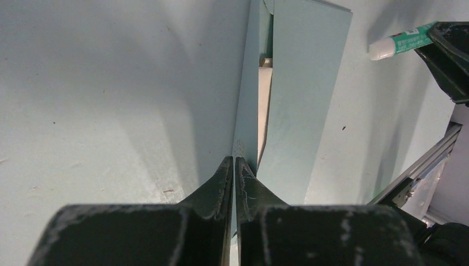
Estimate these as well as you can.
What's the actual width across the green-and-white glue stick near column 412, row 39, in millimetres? 19 mm
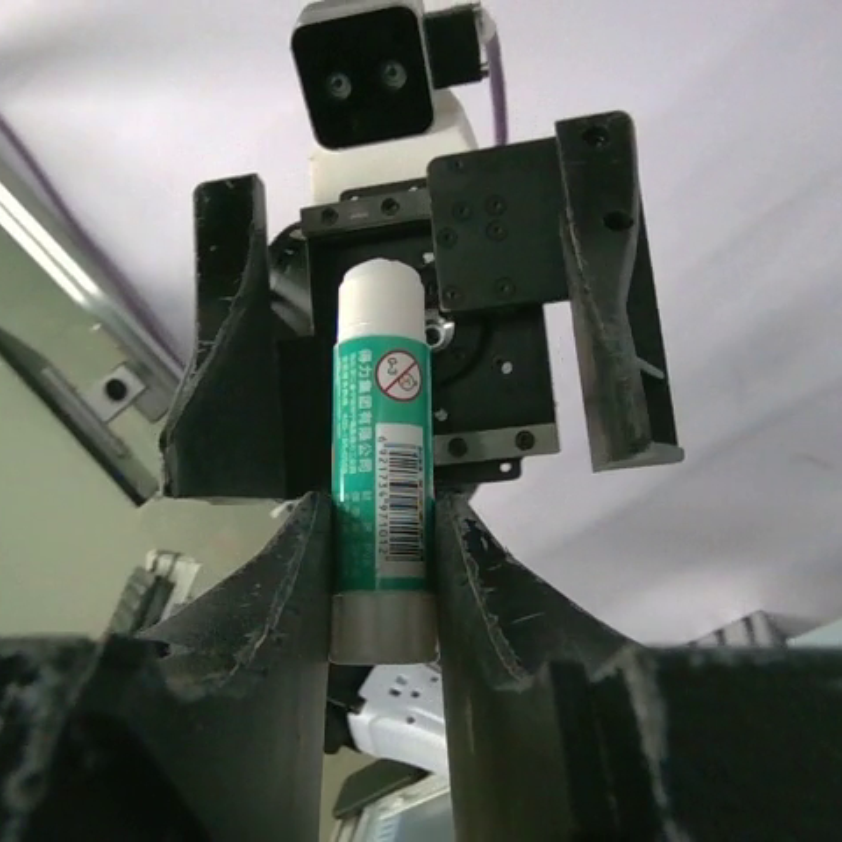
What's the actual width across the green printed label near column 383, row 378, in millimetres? 18 mm
